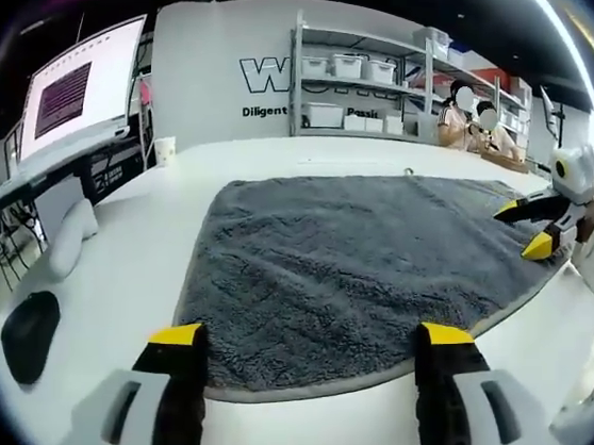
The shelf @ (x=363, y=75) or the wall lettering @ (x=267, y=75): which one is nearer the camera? The nearer one is the shelf.
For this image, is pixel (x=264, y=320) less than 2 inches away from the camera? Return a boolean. false
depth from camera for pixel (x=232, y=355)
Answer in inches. I'd say 4 inches.
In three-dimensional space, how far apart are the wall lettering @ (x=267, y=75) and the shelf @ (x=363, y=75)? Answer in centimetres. Around 111 centimetres, point to point.
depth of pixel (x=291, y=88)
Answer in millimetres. Approximately 2344 millimetres.
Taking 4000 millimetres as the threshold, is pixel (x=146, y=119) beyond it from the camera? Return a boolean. false
